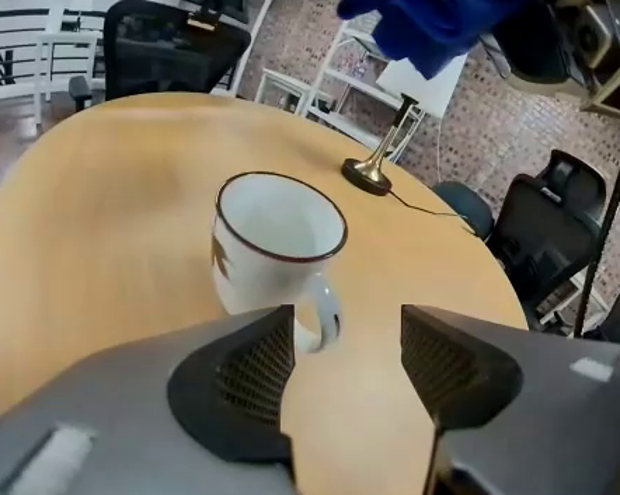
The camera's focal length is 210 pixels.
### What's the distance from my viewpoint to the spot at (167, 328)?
Looks like 0.5 feet.

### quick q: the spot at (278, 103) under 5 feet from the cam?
nope

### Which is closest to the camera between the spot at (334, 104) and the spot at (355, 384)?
It's the spot at (355, 384).

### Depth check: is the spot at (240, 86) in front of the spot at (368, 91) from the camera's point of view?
nope

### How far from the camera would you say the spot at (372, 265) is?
Approximately 0.9 feet.

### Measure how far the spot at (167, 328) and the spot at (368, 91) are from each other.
Roughly 6.5 feet.

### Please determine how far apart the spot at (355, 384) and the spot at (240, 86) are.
approx 13.3 feet

